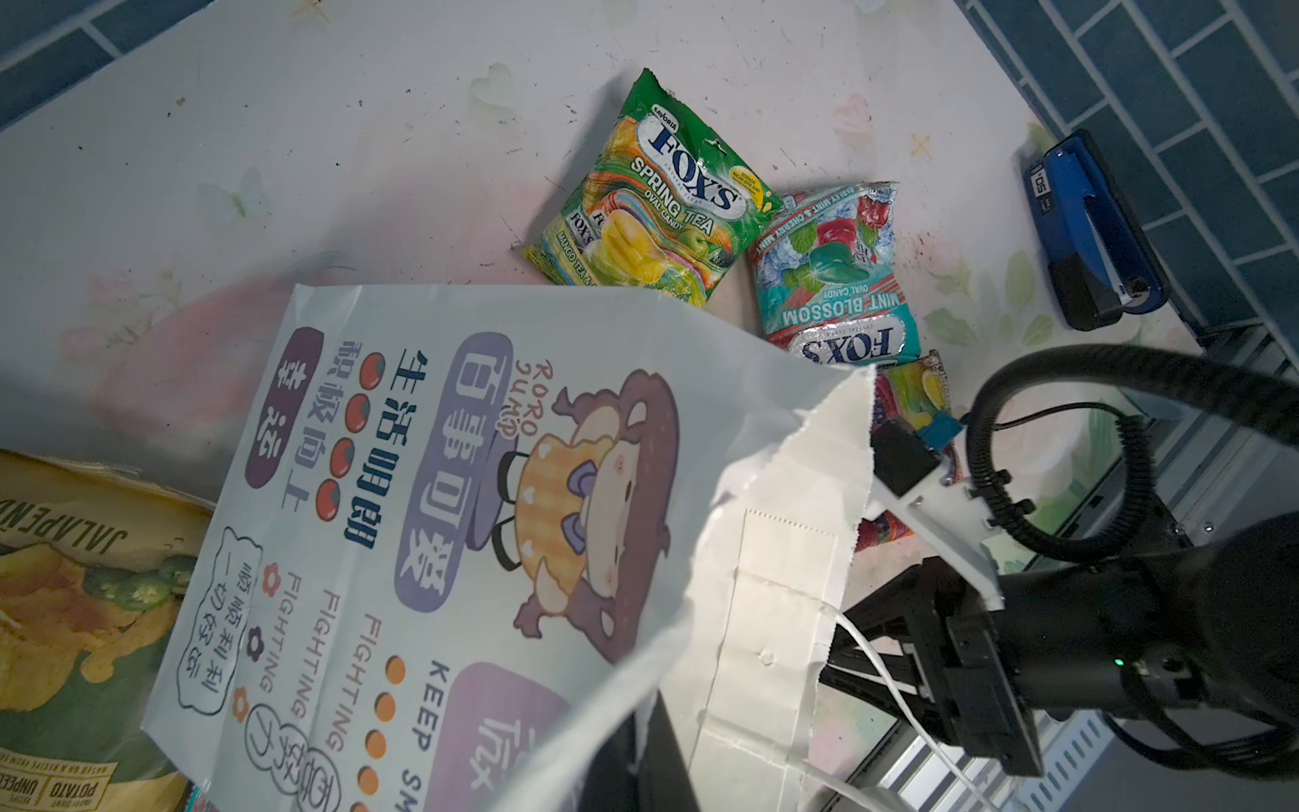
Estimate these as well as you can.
Q1. What is the length of the dark blue stapler located at <1107, 272> at its widest or tallest, whichever is longer?
a) 143 mm
b) 258 mm
c) 466 mm
d) 839 mm
A1. a)

Q2. When you look at this picture and think about how far things are from the camera, which would you say is nearer, the green packet located at <670, 207> or the dark blue stapler located at <1107, 272>?
a) the dark blue stapler
b) the green packet
A2. b)

Q3. How far apart are the dark blue stapler located at <1107, 272> and the green packet located at <670, 207> in real space, point to point?
a) 71 mm
b) 125 mm
c) 220 mm
d) 385 mm
A3. d)

